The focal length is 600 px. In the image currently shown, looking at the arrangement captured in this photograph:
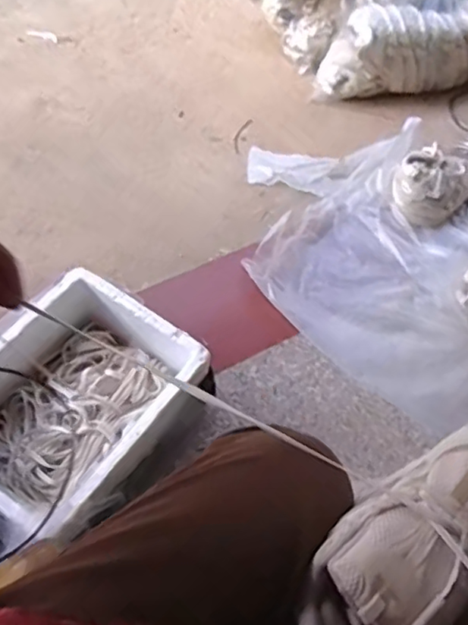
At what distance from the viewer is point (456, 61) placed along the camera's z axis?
1469 millimetres

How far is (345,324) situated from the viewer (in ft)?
3.58

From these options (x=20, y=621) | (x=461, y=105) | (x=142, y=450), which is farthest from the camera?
(x=461, y=105)

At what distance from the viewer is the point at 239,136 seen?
141.1 centimetres

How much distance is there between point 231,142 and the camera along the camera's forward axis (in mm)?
1397

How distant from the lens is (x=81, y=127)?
1.40 meters

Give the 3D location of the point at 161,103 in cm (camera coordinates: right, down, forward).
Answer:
(-17.5, -50.0, 148.6)

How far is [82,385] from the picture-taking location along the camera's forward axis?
853 millimetres

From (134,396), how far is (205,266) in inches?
13.72

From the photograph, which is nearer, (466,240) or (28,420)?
(28,420)

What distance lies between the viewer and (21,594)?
16.35 inches

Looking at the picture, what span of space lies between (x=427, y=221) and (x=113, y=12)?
43.50 inches

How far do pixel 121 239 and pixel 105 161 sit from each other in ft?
0.75

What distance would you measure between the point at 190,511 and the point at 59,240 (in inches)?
33.32

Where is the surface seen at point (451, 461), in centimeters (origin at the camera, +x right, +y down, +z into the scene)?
(17.6, 12.1, 47.3)

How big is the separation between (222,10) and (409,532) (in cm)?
168.1

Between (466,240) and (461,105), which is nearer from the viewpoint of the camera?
(466,240)

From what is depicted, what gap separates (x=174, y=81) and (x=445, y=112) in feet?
2.22

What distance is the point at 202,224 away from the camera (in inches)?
47.33

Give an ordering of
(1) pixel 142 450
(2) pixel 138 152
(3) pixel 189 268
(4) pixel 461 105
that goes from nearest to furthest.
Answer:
1. (1) pixel 142 450
2. (3) pixel 189 268
3. (2) pixel 138 152
4. (4) pixel 461 105

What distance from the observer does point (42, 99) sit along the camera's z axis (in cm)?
147.5

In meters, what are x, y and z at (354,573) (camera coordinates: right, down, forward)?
(0.086, 0.185, 0.410)
